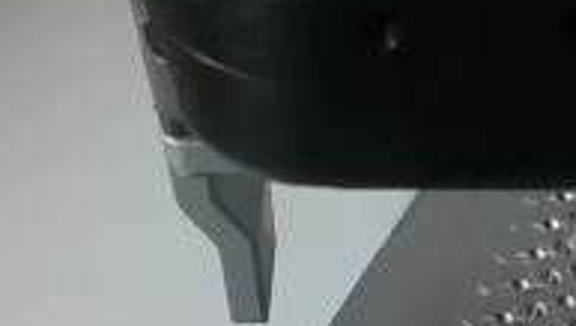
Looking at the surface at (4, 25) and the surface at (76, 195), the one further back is the surface at (4, 25).
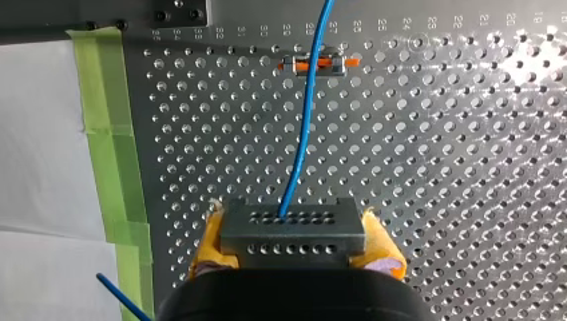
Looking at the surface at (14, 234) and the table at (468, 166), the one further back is the surface at (14, 234).
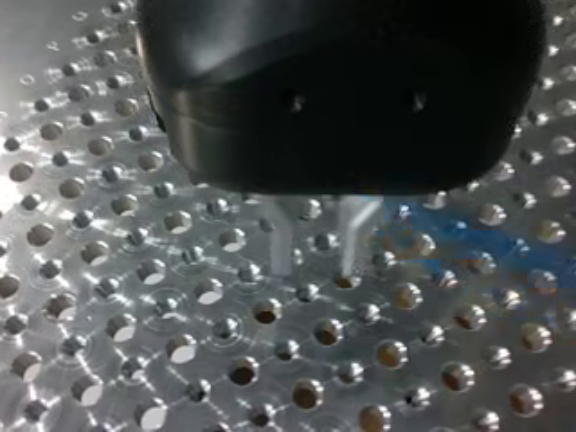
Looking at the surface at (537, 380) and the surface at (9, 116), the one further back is the surface at (9, 116).
